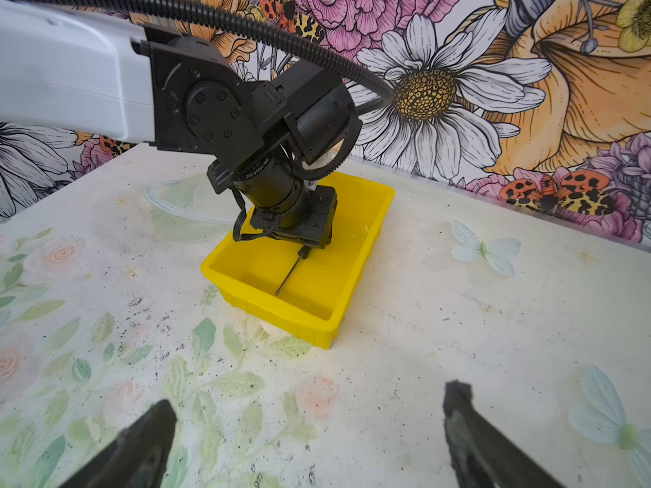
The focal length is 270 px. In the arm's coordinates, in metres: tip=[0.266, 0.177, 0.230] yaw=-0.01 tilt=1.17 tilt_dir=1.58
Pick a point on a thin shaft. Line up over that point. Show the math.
Thin shaft: pixel (289, 277)
Where the gripper would land: (317, 469)
Gap right in the image ≈ -0.035 m
Gap up in the image ≈ 0.215 m
Image right, in the arm's axes = (cos(yaw), sin(yaw)) = (cos(-0.01), sin(-0.01)) = (1.000, -0.010)
Image up, in the arm's axes = (-sin(yaw), cos(yaw)) = (0.010, 1.000)
Move = gap right × image right + gap up × image up = -0.035 × (1.000, -0.010) + 0.215 × (0.010, 1.000) = (-0.033, 0.215) m
Target = tip + move = (0.266, 0.177) + (-0.033, 0.215) = (0.233, 0.392) m
Distance to move = √((-0.033)² + 0.215²) = 0.218 m
Lined up already (within 0.02 m)? 0.218 ≥ 0.02, so no
